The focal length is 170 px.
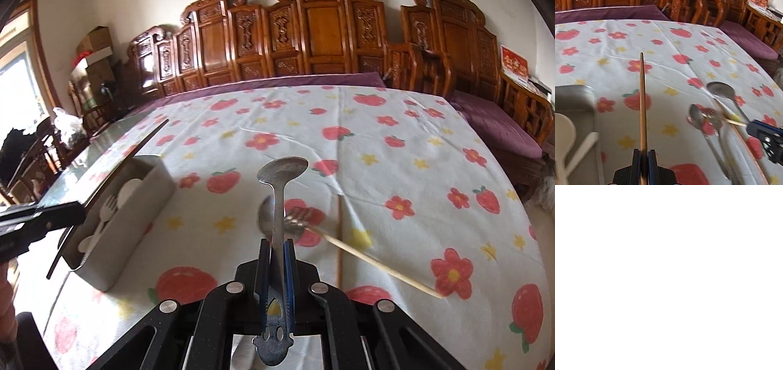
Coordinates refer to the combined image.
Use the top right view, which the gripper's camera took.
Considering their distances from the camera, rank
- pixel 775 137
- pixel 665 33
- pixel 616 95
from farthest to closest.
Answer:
pixel 665 33
pixel 616 95
pixel 775 137

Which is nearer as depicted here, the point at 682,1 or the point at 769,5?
the point at 682,1

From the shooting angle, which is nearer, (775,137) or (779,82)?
(775,137)

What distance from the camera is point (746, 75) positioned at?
484 millimetres

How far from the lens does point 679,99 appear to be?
33.3 centimetres

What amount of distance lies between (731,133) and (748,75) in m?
0.26

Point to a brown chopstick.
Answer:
[642,117]

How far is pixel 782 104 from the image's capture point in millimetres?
431

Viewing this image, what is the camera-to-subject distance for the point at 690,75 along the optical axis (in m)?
0.40

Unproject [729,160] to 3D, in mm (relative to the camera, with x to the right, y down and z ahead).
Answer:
(103, 108, 256)

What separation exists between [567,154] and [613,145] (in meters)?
0.07

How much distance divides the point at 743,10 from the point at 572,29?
150.0 centimetres

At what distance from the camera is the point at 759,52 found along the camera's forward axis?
1.01 meters

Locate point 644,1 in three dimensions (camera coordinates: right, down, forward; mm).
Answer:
(-157, -671, 1139)

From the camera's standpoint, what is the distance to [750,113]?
359 millimetres

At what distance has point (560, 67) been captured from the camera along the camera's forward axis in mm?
326

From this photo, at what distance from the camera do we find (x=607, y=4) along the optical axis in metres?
1.05

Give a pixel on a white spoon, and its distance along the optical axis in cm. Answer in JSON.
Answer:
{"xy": [557, 130], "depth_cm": 19.4}

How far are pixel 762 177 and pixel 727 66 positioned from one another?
0.33 meters
